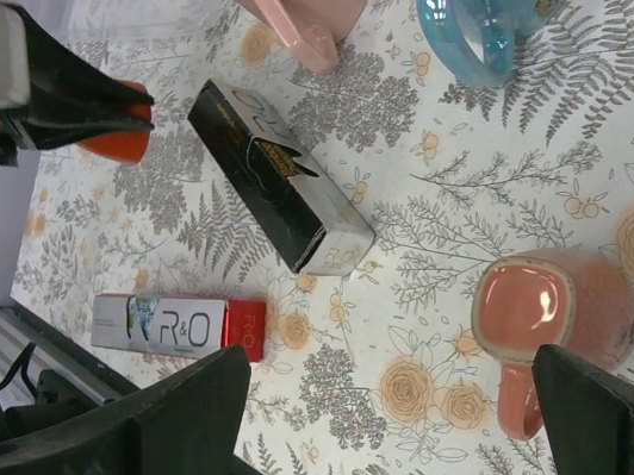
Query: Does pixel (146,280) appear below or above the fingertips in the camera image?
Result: above
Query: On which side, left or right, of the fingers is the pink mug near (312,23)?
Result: left
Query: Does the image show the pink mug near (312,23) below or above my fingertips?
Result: above
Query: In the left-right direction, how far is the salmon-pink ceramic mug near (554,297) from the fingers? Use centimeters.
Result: right by 6.3 centimeters
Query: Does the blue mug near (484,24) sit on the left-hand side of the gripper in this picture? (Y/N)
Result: N
